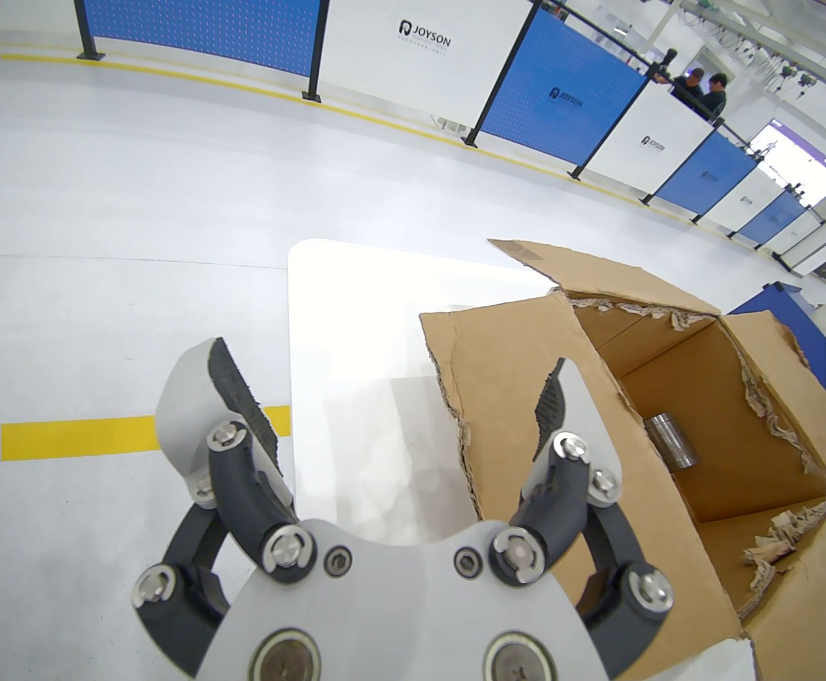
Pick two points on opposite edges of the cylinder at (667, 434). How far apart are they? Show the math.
True size ≈ 7.0 cm
Edge pixels: (656, 415), (686, 467)
Apparent size = √((686 - 656)² + (467 - 415)²) = 60 px
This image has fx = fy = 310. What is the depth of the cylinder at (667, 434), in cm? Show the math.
Depth = focal length × true size / apparent size = 310 × 7.0 / 60 = 36.2 cm
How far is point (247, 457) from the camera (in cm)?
7.5
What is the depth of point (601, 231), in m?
2.880
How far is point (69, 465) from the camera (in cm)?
68.5
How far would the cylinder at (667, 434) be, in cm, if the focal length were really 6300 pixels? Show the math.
Depth = focal length × true size / apparent size = 6300 × 7.0 / 60 = 735.0 cm
